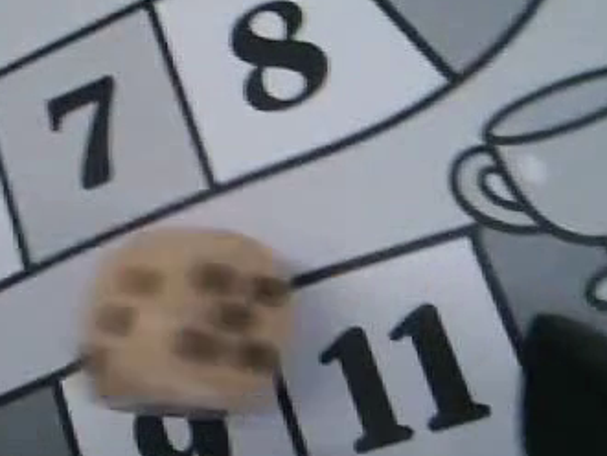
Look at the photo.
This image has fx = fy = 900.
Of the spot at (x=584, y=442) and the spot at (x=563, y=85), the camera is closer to the spot at (x=584, y=442).
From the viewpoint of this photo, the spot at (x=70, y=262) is 193 mm away.
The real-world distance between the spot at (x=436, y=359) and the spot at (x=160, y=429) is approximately 57 mm.
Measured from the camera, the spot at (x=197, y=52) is 193 mm away.
